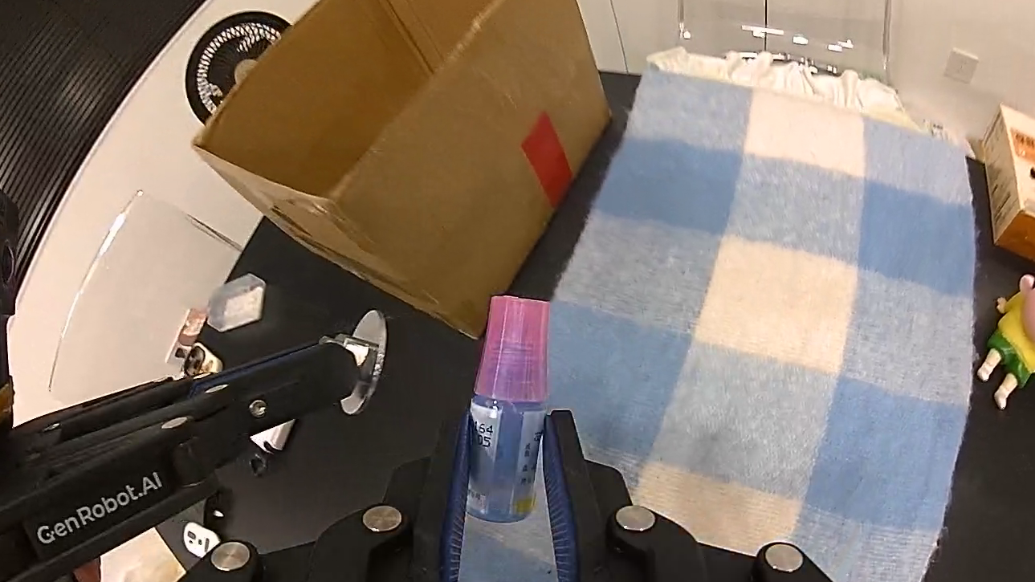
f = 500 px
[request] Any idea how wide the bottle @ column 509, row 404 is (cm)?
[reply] 1.8 cm
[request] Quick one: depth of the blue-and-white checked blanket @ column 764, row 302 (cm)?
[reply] 36.3 cm
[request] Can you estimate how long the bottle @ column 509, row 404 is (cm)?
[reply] 5.6 cm
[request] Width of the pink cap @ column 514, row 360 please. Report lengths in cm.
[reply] 1.5 cm
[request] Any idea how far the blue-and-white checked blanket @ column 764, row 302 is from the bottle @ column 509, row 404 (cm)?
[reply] 33.0 cm
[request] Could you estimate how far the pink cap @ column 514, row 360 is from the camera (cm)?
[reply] 11.6 cm
